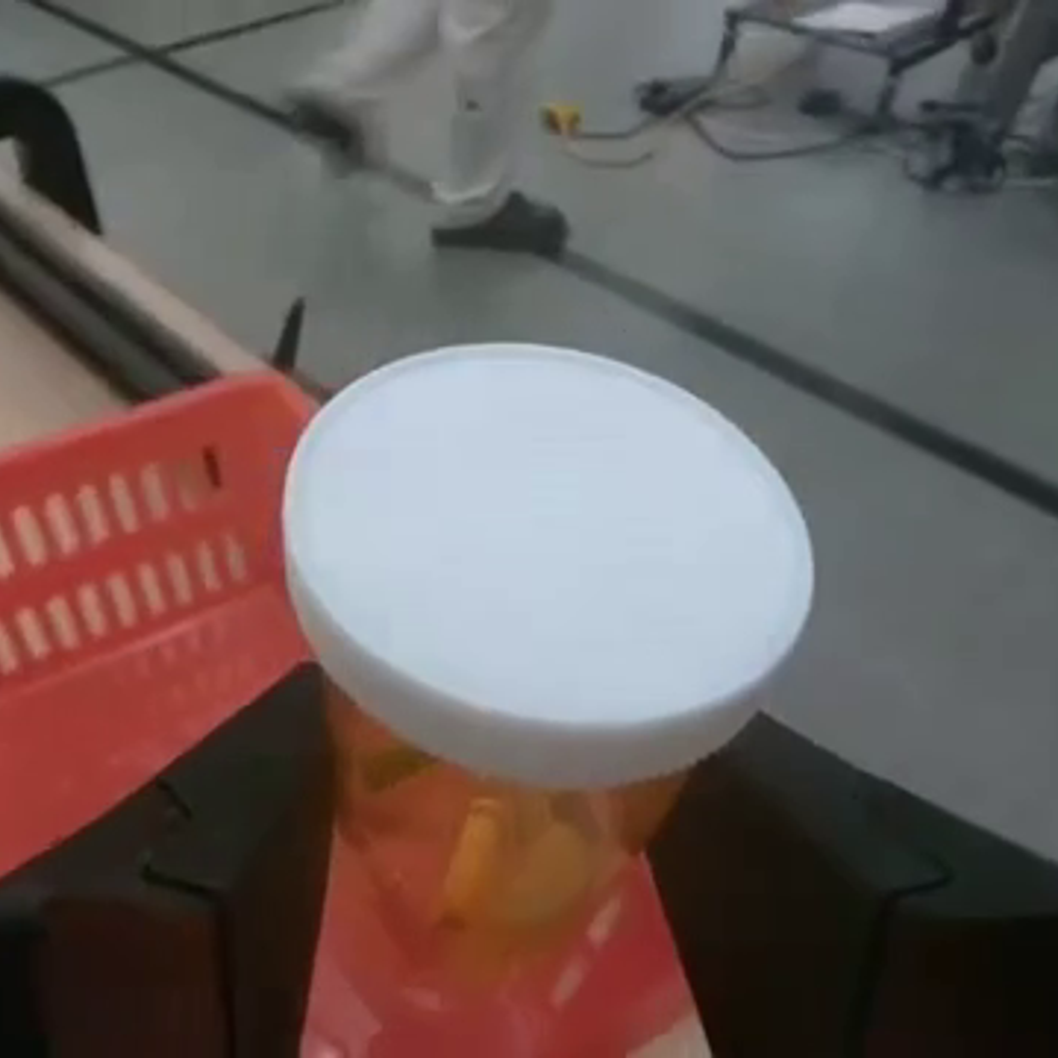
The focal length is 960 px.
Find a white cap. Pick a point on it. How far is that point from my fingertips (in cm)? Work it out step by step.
Where the fingertips would meet: at (487, 699), depth ≈ 10.9 cm
White cap: at (551, 571), depth ≈ 7.8 cm
Forward = object depth - fingertip depth = 7.8 - 10.9 = -3.1 cm
Right of the fingertips ≈ 0.2 cm
Down from the fingertips ≈ -1.6 cm
Straight-line distance = √(forward² + right² + down²) = √((-3.1)² + 0.2² + (-1.6)²) = 3.5 cm
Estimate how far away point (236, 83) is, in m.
2.728
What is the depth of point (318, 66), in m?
2.786
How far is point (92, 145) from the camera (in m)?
2.441
